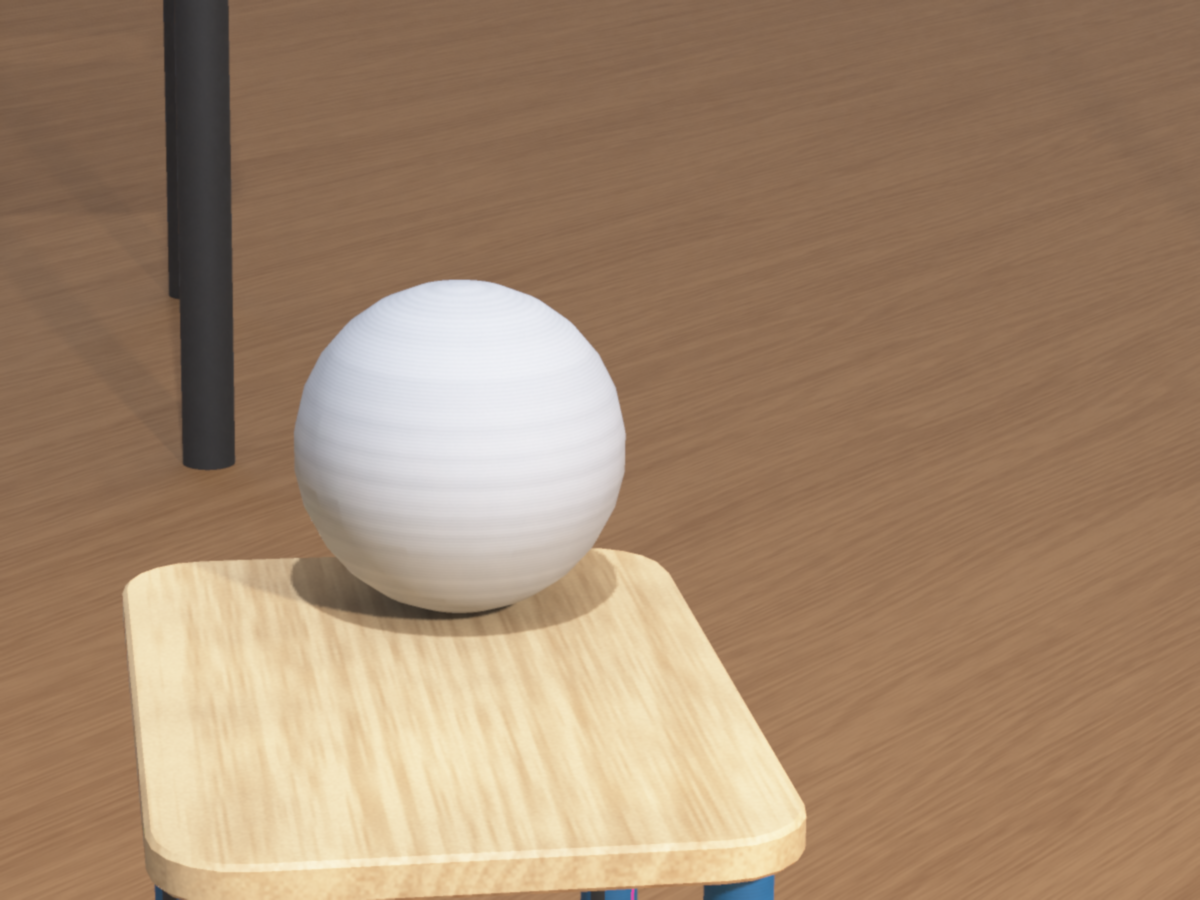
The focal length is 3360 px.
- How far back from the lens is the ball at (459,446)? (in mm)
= 642
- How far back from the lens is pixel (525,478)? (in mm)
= 646
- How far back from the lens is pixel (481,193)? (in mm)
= 2471
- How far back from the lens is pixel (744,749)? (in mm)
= 610
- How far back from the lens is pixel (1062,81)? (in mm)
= 2970
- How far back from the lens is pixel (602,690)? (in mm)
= 638
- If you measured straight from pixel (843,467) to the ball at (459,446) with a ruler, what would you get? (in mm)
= 1174
